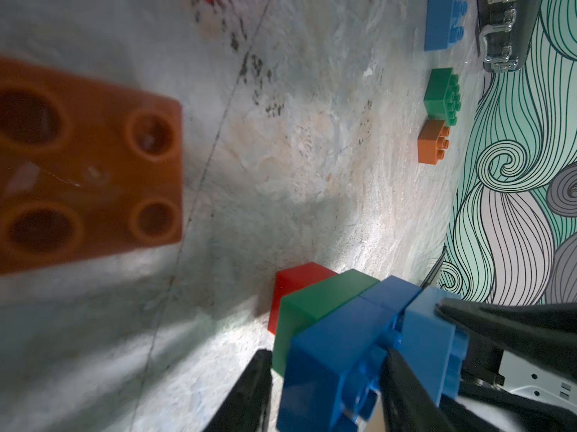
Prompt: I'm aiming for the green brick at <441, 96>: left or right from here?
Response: right

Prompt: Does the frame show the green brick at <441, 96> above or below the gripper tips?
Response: above

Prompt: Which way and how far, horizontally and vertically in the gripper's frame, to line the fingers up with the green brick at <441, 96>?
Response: right by 4.6 inches / up by 3.2 inches

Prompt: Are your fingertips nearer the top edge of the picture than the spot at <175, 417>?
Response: yes

